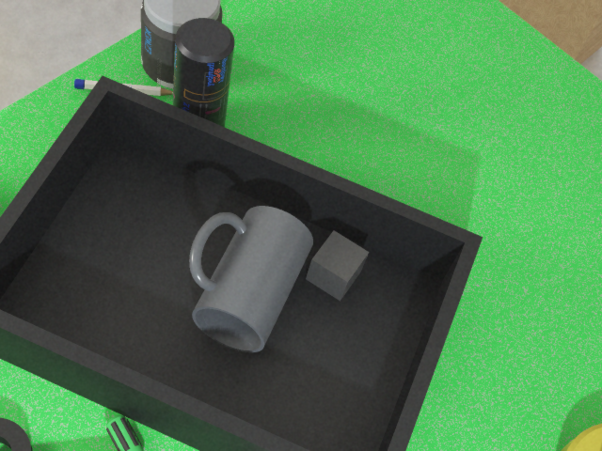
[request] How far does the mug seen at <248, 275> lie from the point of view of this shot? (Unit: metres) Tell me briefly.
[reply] 0.786 m from the camera.
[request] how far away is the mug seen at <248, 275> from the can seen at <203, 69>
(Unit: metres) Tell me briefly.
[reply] The distance is about 0.191 m.
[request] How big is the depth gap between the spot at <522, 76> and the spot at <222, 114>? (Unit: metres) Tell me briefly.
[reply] It's 0.140 m deeper.
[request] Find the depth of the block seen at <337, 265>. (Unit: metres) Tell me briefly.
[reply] It's about 0.837 m away.
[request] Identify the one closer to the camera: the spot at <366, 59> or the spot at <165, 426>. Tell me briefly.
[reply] I'd say the spot at <165, 426>.
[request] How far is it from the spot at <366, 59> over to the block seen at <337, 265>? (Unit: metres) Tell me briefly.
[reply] Straight line: 0.289 m.
